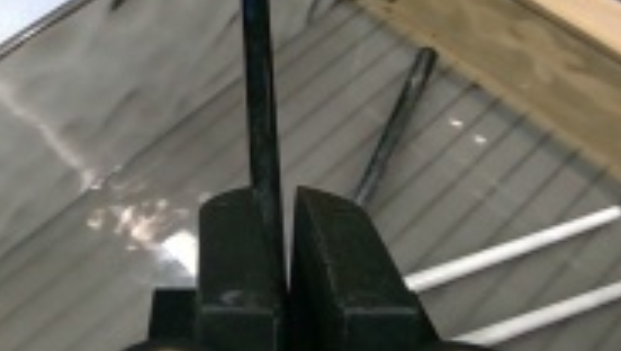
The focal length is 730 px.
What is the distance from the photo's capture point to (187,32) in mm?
218

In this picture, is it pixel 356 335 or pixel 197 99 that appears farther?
pixel 197 99

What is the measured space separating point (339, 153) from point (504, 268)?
0.062 metres

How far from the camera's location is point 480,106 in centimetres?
26.1

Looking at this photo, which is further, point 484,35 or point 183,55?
point 484,35

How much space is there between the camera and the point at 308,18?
0.274 meters

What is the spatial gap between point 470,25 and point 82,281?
0.159m

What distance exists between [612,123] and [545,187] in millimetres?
29

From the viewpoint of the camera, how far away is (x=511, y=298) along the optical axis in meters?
0.223

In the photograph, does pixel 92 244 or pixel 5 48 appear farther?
pixel 92 244

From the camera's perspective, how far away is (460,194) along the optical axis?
0.241 metres

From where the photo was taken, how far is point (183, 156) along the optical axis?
9.38 inches

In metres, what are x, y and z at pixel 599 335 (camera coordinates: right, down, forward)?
(0.080, 0.045, 0.219)

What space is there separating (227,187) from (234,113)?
0.098 ft

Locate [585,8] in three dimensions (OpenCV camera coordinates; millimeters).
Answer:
(97, -60, 283)

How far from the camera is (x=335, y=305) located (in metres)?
0.076

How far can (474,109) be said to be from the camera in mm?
260

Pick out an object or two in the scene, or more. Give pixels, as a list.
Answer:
- thin black stick (254, 42)
